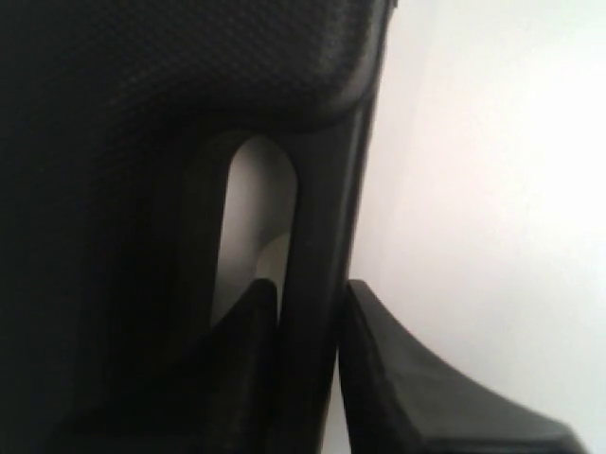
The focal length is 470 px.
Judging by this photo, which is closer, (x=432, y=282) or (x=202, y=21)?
(x=202, y=21)

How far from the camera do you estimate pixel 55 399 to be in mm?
96

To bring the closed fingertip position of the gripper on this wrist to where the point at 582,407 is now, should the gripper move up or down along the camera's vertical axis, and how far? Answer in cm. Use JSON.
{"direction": "down", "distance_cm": 2.3}

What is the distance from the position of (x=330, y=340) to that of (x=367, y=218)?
6.0 cm

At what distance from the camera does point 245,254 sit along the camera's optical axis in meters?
0.14

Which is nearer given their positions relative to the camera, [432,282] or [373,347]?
[373,347]

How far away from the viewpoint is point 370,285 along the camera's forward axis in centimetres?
14.1

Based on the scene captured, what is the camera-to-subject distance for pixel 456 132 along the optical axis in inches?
5.21

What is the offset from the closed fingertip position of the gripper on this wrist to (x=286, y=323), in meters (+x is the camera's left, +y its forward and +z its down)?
(0.005, -0.029, -0.011)

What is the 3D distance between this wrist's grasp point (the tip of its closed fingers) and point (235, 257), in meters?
0.04

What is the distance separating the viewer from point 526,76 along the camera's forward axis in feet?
0.42

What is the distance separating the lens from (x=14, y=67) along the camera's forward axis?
87mm

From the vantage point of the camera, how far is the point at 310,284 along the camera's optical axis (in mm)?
97

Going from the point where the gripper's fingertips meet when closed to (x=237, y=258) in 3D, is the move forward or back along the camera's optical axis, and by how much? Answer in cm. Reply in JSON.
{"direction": "forward", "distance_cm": 2.4}

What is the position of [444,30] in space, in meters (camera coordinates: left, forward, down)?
(-0.039, 0.130, -0.049)

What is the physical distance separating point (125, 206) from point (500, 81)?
0.10 meters

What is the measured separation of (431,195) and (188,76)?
80 mm

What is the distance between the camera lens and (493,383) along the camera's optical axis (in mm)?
138

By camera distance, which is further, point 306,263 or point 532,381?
point 532,381

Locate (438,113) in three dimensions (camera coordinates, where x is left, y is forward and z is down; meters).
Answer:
(-0.039, 0.133, -0.027)

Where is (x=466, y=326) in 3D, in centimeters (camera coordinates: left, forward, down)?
(-4.8, 13.8, 3.5)

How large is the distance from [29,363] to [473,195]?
11.6cm

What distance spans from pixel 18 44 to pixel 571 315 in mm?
148

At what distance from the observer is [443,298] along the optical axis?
13.8 cm

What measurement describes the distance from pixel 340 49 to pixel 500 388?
111mm
